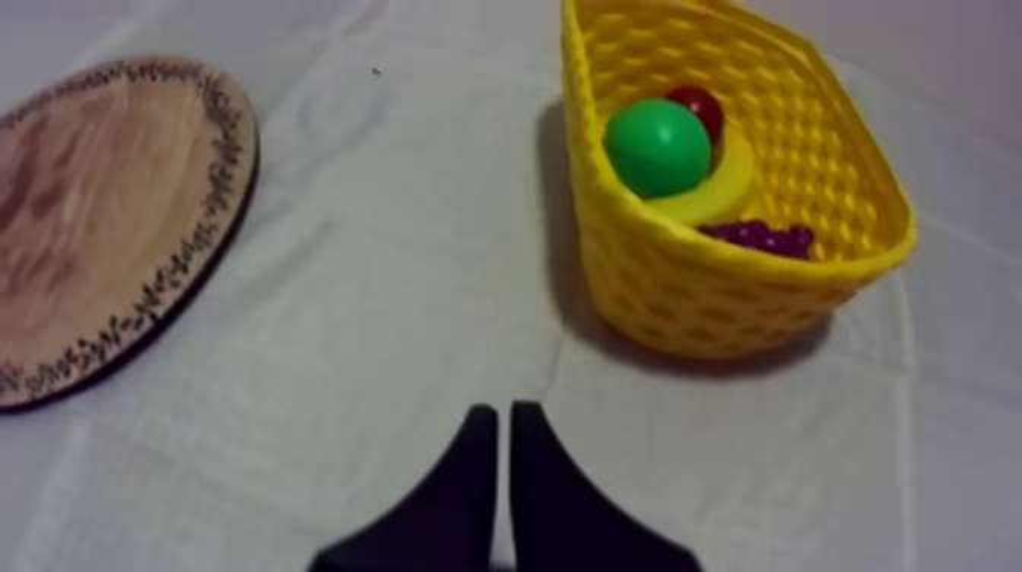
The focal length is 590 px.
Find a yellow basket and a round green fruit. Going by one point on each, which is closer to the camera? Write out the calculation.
Yellow basket: at (686, 289), depth ≈ 24.2 cm
Round green fruit: at (660, 146), depth ≈ 32.7 cm
Compare the depths: 24.2 < 32.7
Closer: yellow basket
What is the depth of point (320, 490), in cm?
24.4
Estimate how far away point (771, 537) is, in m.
0.26
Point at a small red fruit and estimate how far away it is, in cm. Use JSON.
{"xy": [698, 108], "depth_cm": 36.9}
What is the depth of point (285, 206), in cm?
33.2
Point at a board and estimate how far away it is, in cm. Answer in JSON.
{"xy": [105, 213], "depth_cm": 30.7}
